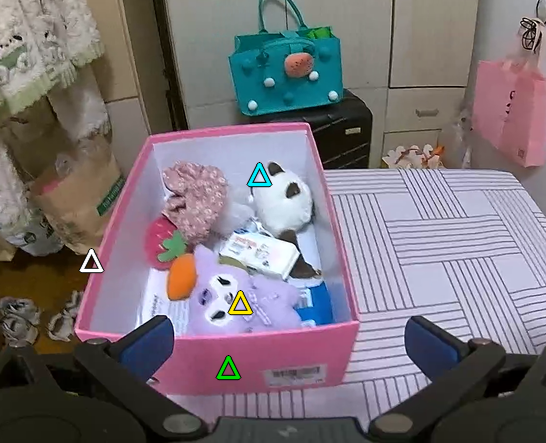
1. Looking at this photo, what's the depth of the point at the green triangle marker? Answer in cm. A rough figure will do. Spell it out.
Twenty-five centimetres
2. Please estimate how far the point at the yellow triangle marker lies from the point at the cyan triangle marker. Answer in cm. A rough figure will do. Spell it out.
Twenty centimetres
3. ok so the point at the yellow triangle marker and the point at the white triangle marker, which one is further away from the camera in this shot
The point at the white triangle marker
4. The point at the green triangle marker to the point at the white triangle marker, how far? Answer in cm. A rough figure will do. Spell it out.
One hundred twenty-six centimetres
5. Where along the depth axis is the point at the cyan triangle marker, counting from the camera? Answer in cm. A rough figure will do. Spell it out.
Forty-six centimetres
